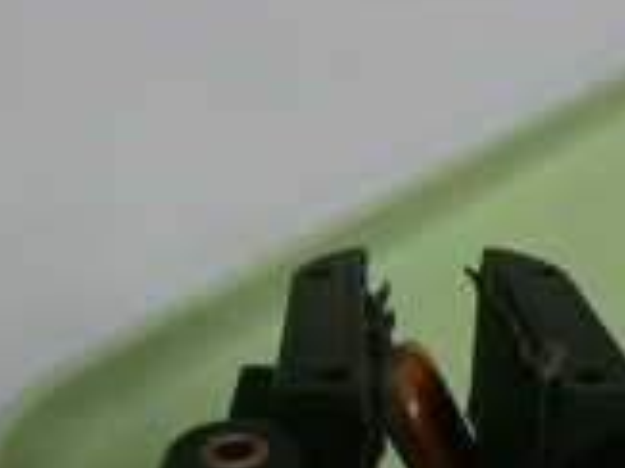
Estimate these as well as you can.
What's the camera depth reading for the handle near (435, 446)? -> From where the picture was taken, the handle near (435, 446) is about 9.3 cm away.
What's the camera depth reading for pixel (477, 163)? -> From where the picture was taken, pixel (477, 163) is about 20.2 cm away.
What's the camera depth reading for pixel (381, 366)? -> From where the picture was taken, pixel (381, 366) is about 8.9 cm away.
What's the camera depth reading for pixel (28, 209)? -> From where the picture was taken, pixel (28, 209) is about 18.2 cm away.
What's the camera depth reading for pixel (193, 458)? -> From where the picture was taken, pixel (193, 458) is about 7.1 cm away.
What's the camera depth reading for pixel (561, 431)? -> From where the picture was taken, pixel (561, 431) is about 7.4 cm away.
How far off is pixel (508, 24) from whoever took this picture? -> In this image, the depth of pixel (508, 24) is roughly 26.9 cm.
